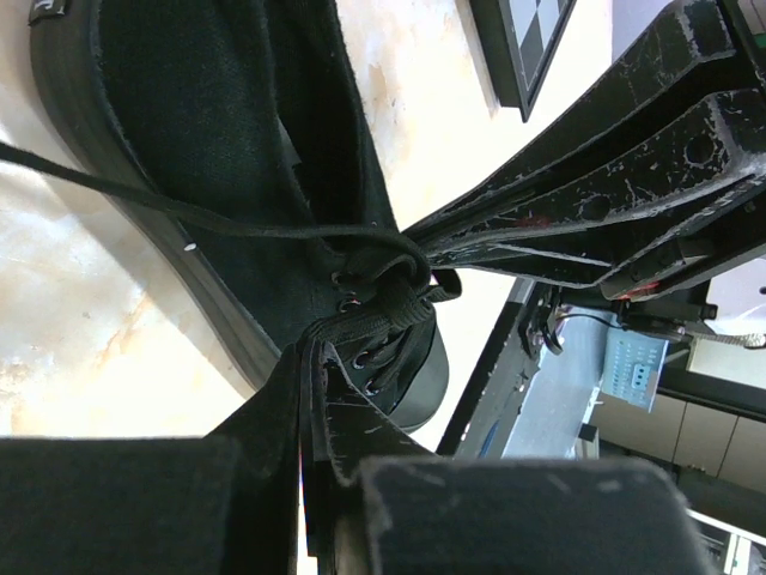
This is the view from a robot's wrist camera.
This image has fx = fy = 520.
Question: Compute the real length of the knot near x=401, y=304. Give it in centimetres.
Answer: I'd guess 1.8 centimetres.

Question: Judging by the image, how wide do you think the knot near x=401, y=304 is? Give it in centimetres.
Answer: I'd estimate 1.2 centimetres.

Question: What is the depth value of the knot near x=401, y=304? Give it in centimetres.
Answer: 16.6 centimetres or so.

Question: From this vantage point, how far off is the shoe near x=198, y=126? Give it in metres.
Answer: 0.131 metres from the camera.

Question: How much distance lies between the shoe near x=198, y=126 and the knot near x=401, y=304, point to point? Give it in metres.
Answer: approx 0.082 metres

